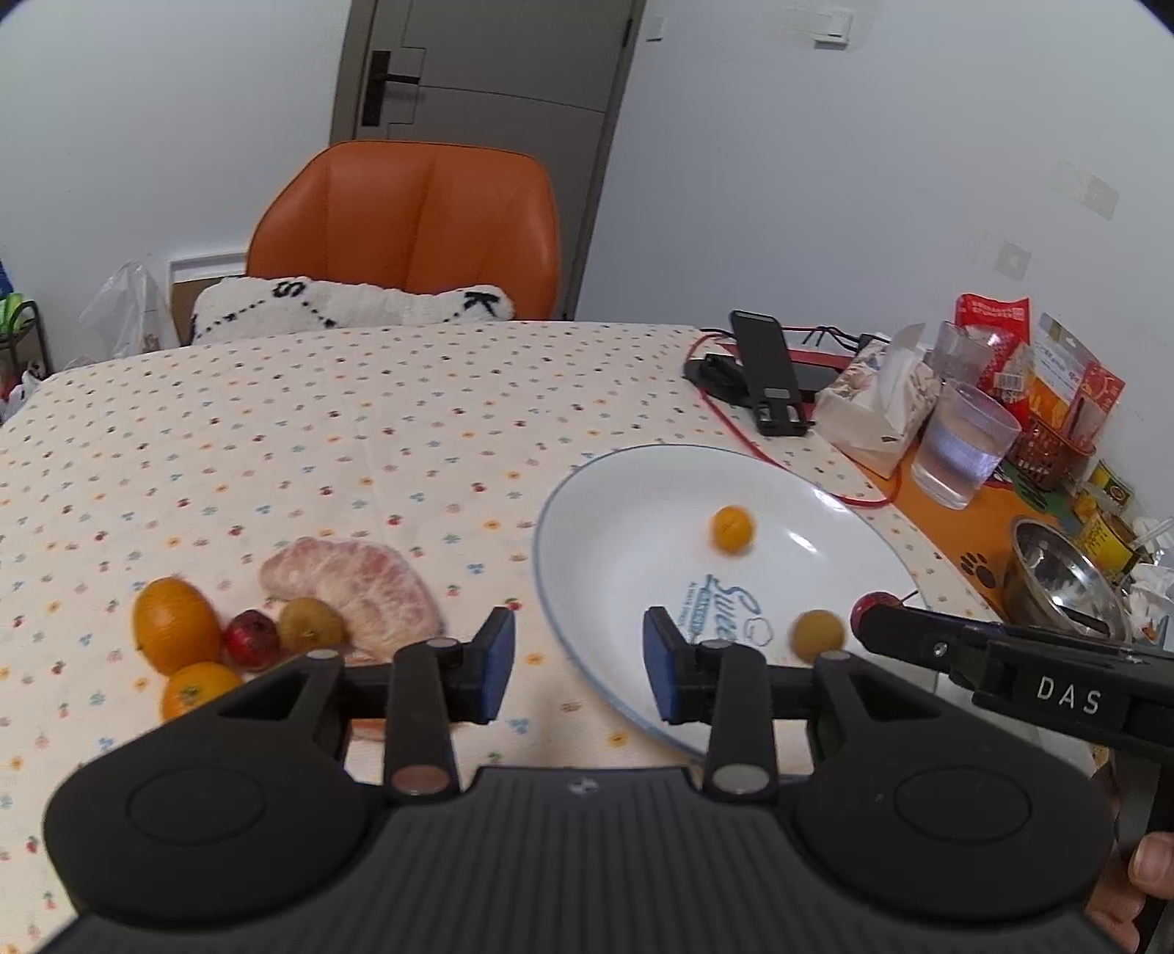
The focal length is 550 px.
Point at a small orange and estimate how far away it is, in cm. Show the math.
Location: (731, 528)
Opposite edges: (733, 505), (733, 554)
Size in pixels = 554 - 505 = 49 px
Physical size ~ 2.7 cm
Distance = focal length * physical size / size in pixels = 550 * 2.7 / 49 = 30.3 cm
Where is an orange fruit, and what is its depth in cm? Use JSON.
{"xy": [177, 627], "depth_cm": 15.8}
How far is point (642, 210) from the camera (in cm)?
147.1
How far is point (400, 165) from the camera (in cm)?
68.7
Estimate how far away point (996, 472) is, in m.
0.53
